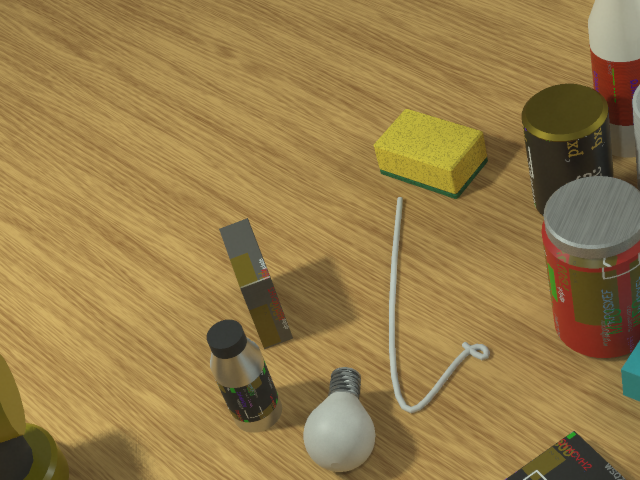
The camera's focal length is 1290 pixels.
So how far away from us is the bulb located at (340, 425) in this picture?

Roughly 996 millimeters.

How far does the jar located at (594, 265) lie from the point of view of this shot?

Estimated at 969 millimeters.

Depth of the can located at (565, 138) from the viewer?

Around 1085 millimeters.

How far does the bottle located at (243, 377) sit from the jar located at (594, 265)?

approx 289 millimeters

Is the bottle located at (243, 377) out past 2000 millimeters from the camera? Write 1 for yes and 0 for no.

0

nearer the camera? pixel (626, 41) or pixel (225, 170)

Pixel (626, 41) is nearer.

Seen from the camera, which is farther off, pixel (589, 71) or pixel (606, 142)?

My answer is pixel (589, 71).

